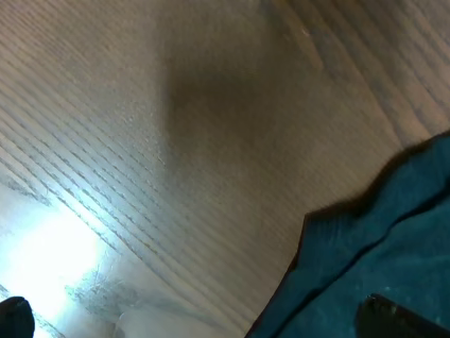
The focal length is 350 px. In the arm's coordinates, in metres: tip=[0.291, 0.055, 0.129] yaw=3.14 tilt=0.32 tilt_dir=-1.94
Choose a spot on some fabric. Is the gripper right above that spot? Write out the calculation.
Fabric: pixel (432, 250)
Spot straight below the gripper: (170, 208)
Error right in the picture: about 0.196 m
Error up in the picture: about -0.035 m
Picture right, in the arm's axes = (cos(yaw), sin(yaw)) = (cos(3.14), sin(3.14)) = (-1.000, 0.002)
Picture up, in the arm's axes = (-sin(yaw), cos(yaw)) = (-0.002, -1.000)
Move = error right * picture right + error up * picture up = 0.196 * (-1.000, 0.002) + (-0.035) * (-0.002, -1.000) = (-0.196, 0.035) m
Target = tip + move = (0.291, 0.055) + (-0.196, 0.035) = (0.095, 0.090) m
Distance to move = sqrt((-0.196)^2 + 0.035^2) = 0.199 m
Lined up (within 0.02 m)? 0.199 >= 0.02, so no
